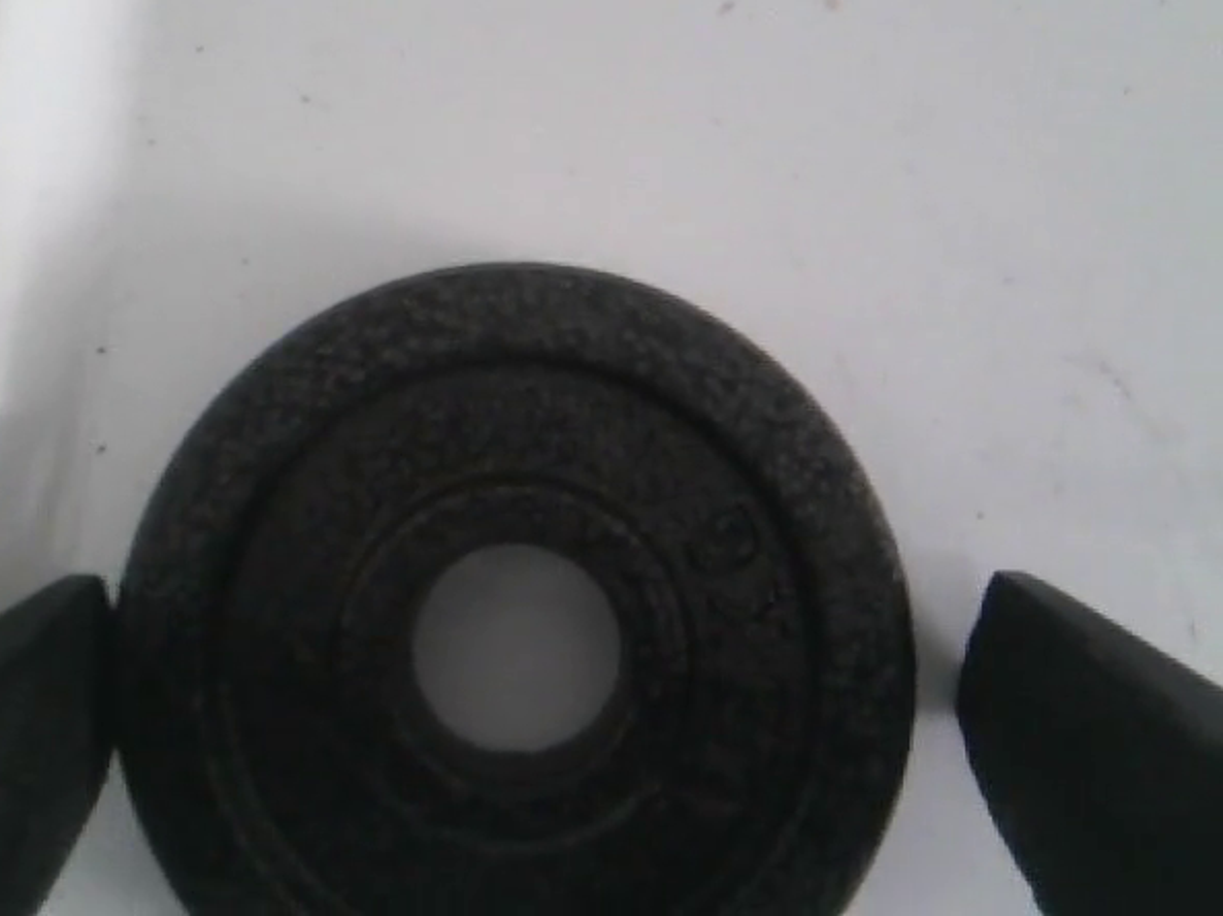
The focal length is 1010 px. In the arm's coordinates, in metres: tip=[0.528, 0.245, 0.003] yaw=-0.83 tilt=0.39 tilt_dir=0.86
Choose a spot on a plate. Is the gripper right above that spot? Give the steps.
Plate: at (729, 609)
Going straight down, the gripper lands at: (555, 640)
Error right in the image ≈ 0.020 m
Error up in the image ≈ 0.007 m
Image right, in the arm's axes = (cos(yaw), sin(yaw)) = (cos(-0.83), sin(-0.83)) = (0.675, -0.738)
Image up, in the arm's axes = (-sin(yaw), cos(yaw)) = (0.738, 0.675)
Move = error right × image right + error up × image up = 0.020 × (0.675, -0.738) + 0.007 × (0.738, 0.675) = (0.019, -0.010) m
Goal = tip + move = (0.528, 0.245) + (0.019, -0.010) = (0.547, 0.235) m
Distance to move = √(0.019² + (-0.010)²) = 0.021 m
Lined up (within 0.02 m)? 0.021 ≥ 0.02, so no
